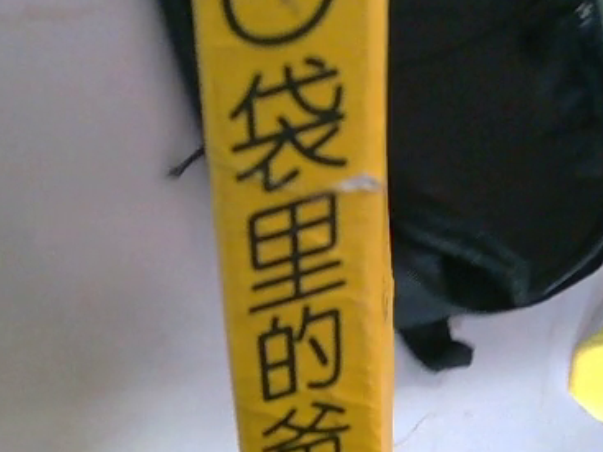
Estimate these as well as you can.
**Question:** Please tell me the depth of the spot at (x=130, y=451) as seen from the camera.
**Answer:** 24.3 cm.

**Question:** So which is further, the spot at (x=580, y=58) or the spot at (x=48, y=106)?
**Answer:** The spot at (x=580, y=58).

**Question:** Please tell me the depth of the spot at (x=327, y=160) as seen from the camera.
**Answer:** 4.7 cm.

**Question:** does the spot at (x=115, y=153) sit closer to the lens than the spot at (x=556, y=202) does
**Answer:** Yes.

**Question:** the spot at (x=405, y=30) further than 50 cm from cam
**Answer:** No.

